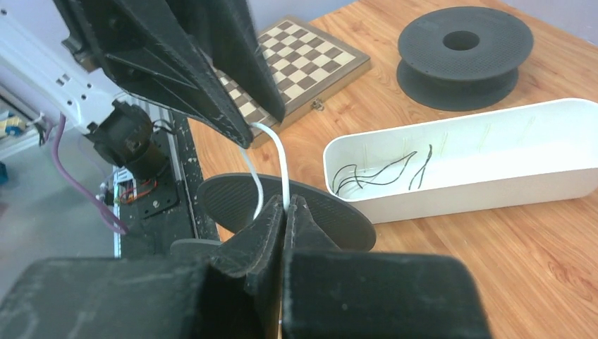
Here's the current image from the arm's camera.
point (182, 297) depth: 3.3 centimeters.
real distance point (211, 144) to point (48, 152): 40.4 centimeters.
point (290, 218) vs point (48, 152) farther: Point (48, 152).
